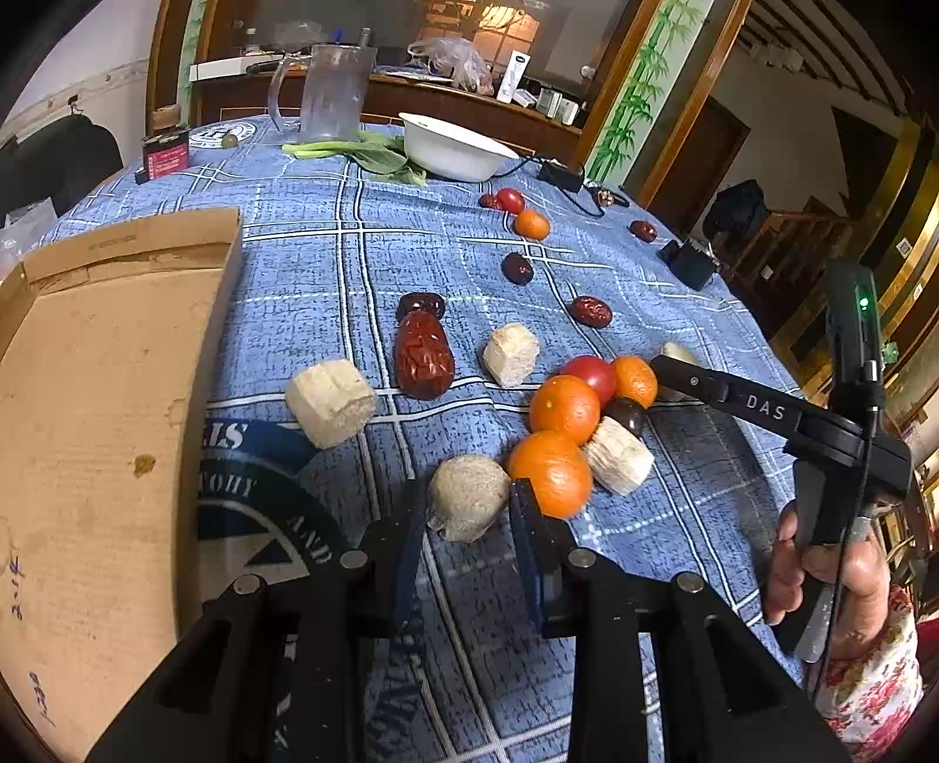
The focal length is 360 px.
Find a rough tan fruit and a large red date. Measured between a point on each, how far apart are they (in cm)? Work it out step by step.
Rough tan fruit: pixel (468, 496), depth: about 11.8 cm
Large red date: pixel (423, 355), depth: about 15.1 cm
Offset in the image plane: about 5.4 cm
Depth offset = 15.1 - 11.8 = 3.3 cm
Distance = sqrt(offset in the image plane^2 + depth offset^2) = sqrt(5.4^2 + 3.3^2) = 6.3 cm
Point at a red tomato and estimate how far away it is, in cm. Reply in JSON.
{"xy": [590, 372], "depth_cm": 17.7}
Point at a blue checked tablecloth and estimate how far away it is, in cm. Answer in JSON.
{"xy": [306, 258], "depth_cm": 20.7}
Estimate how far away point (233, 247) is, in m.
0.148
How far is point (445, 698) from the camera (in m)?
0.088
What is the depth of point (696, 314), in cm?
35.0
